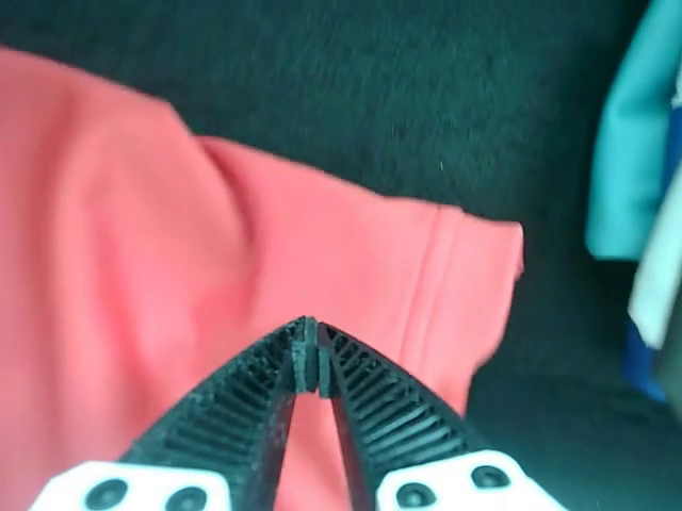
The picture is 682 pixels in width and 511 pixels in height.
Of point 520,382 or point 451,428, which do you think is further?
point 520,382

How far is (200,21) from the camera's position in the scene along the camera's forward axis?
173 mm

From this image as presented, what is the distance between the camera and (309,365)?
11.5cm

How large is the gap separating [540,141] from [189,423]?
0.157 meters

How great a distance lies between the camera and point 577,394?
18.3 cm

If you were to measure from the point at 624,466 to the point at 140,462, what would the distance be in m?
0.184

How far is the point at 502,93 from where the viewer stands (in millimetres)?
180

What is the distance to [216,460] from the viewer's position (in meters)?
0.081

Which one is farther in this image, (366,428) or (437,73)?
(437,73)

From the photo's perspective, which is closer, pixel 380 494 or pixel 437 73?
pixel 380 494

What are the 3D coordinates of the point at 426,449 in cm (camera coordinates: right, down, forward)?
(1.6, 3.5, 8.4)

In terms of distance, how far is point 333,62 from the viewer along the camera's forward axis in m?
0.176

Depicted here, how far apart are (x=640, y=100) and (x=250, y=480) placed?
182 mm

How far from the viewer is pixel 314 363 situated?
11.6 centimetres

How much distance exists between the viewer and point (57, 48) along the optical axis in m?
0.170

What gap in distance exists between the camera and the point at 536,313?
18.2cm

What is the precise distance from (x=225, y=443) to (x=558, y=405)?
145mm

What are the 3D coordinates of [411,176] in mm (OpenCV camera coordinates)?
(28, -27, 178)

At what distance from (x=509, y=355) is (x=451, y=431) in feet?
0.344

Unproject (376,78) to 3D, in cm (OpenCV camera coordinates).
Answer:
(1.5, -6.2, 17.7)
